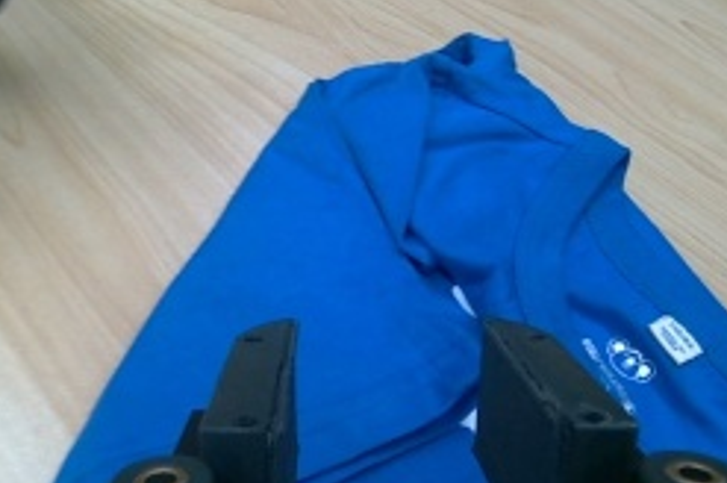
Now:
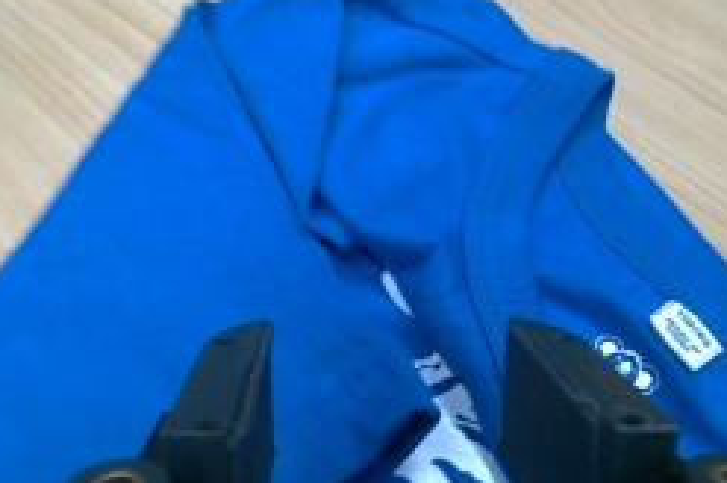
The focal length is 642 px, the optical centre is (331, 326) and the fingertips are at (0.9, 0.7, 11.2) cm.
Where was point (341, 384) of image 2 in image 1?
[426, 359]
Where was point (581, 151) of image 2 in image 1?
[603, 205]
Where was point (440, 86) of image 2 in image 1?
[498, 153]
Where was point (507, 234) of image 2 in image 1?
[546, 262]
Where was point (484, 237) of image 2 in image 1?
[529, 263]
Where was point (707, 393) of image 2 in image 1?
[690, 382]
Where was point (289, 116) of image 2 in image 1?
[387, 170]
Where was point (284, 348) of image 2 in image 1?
[383, 334]
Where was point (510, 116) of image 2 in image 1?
[551, 177]
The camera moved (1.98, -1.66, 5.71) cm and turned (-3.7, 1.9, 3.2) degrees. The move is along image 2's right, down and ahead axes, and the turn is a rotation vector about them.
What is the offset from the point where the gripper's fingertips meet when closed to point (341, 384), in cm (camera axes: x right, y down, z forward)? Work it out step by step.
In image 1: (426, 359)
Lens distortion: small
Without the rotation = (426, 359) rotated by (3.7, -1.9, -3.2) degrees = (405, 313)
Shift in y = 313 - 384 = -71 px
Pixels from centre = 313 - 326 = -13 px
Depth = (focal length * move down - pixels from centre * move ahead) / shift = (642 * (-1.66) - (-13) * 5.71) / (-71) = (-1065.72 - (-74.23)) / (-71) = -991.49 / (-71) = 14.0 cm
Right of the camera = (x - centre x) * depth / focal length = (341 - 331) * 14.0 / 642 = 0.2 cm
Down from the camera = (y - centre y) * depth / focal length = (384 - 326) * 14.0 / 642 = 1.3 cm
From the fingertips = (right, down, depth) - fingertips = (0.2, 1.3, 14.0) - (0.9, 0.7, 11.2) = (-0.7, 0.6, 2.8) cm
Would the fingertips close on that exact spot? no
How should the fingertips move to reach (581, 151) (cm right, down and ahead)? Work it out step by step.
In image 1: (603, 205)
Lens distortion: small
Without the rotation = (603, 205) rotated by (3.7, -1.9, -3.2) degrees = (574, 149)
Shift in x = 574 - 581 = -7 px, too small to triangulate
Depth by eye ~ 17.1 cm
Right of the camera = (x - centre x) * depth / focal length = (581 - 331) * 17.1 / 642 = 6.7 cm
Down from the camera = (y - centre y) * depth / focal length = (151 - 326) * 17.1 / 642 = -4.7 cm
From the fingertips = (right, down, depth) - fingertips = (6.7, -4.7, 17.1) - (0.9, 0.7, 11.2) = (5.8, -5.4, 5.9) cm
Would the fingertips close on that exact spot? no
